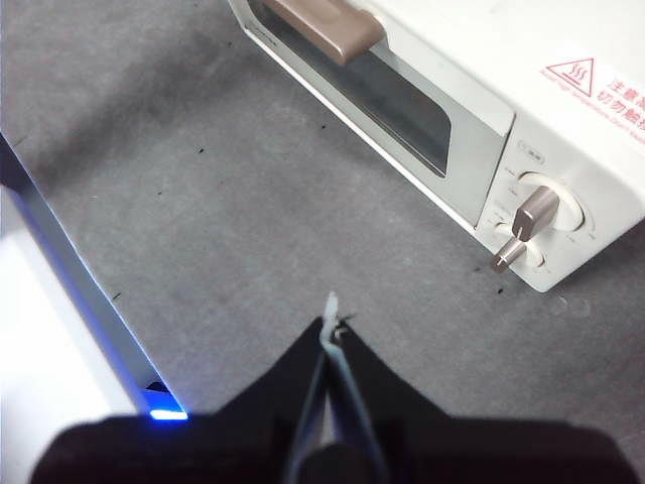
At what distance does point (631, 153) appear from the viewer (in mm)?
173

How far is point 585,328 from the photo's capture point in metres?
0.342

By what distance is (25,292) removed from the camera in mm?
439

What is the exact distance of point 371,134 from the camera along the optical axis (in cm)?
36.9

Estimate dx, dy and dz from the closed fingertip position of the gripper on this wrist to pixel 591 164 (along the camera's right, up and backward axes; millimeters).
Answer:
(102, 55, -44)

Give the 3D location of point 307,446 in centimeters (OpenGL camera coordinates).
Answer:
(-0.5, -4.2, -9.3)

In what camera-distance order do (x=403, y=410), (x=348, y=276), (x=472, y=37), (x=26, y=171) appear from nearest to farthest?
(x=403, y=410), (x=472, y=37), (x=348, y=276), (x=26, y=171)

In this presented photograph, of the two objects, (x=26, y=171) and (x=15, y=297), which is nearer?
(x=15, y=297)

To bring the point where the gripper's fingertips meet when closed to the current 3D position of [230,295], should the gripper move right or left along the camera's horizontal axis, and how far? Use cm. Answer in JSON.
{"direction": "left", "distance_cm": 8.8}

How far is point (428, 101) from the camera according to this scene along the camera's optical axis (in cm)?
25.4

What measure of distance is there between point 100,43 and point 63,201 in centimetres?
19.1

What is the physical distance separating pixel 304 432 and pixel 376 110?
28.4 centimetres

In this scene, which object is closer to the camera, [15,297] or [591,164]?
[591,164]

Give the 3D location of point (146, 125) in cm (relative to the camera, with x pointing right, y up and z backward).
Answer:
(-19.0, 11.9, -47.1)

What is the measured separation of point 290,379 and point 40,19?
0.643m

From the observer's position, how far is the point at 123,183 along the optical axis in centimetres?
45.5

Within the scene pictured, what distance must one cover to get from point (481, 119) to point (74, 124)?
44.5cm

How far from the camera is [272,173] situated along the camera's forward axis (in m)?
0.429

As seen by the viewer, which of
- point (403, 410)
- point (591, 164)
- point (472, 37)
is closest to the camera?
point (403, 410)

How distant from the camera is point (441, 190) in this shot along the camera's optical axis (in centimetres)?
33.5

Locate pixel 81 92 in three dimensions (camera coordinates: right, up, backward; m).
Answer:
(-0.274, 0.163, -0.501)

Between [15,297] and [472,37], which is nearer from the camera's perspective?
[472,37]

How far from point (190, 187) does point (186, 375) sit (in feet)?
0.575

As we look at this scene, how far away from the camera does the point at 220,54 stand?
0.481 m

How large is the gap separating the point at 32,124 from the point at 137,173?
154 mm

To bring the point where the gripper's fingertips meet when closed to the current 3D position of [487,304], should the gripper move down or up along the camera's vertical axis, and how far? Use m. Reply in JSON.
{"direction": "down", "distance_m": 0.024}

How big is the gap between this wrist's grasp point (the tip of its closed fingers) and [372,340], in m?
0.243
